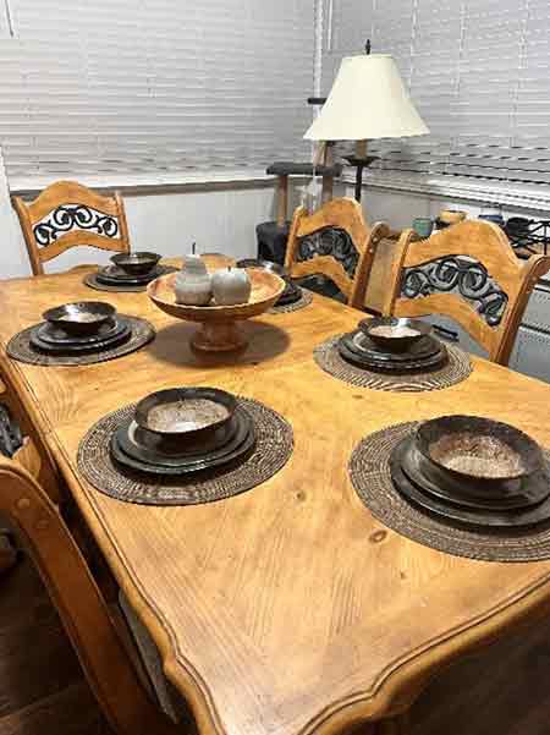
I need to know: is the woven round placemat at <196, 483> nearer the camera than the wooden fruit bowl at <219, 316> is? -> Yes
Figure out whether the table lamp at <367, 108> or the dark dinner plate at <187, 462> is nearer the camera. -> The dark dinner plate
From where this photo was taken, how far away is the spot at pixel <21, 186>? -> 315 cm
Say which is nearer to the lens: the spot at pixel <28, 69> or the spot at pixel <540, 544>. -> The spot at pixel <540, 544>
